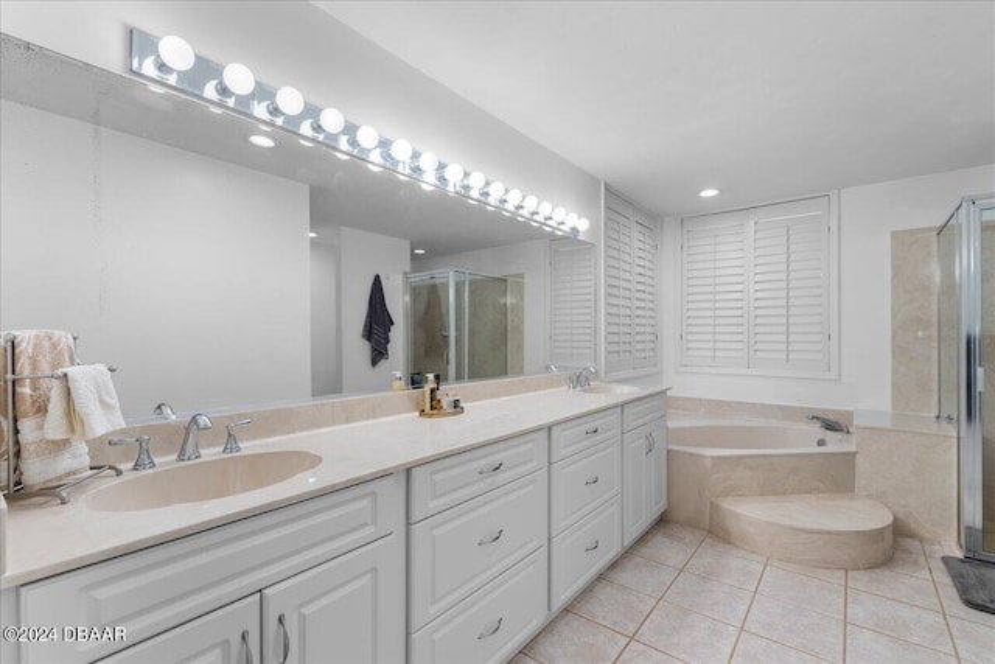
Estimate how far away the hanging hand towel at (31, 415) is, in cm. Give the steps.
Edges: (40, 330), (55, 483)
Actual span ~ 32.0 cm
Apparent span = sqrt((55 - 40)**2 + (483 - 330)**2) = 154 px
Focal length ~ 460 px
Depth = focal length * actual span / apparent span = 460 * 32.0 / 154 = 95.6 cm
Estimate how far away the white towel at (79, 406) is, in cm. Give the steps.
Edges: (43, 424), (126, 424)
Actual span ~ 17.1 cm
Apparent span = 126 - 43 = 83 px
Depth = focal length * actual span / apparent span = 460 * 17.1 / 83 = 94.8 cm
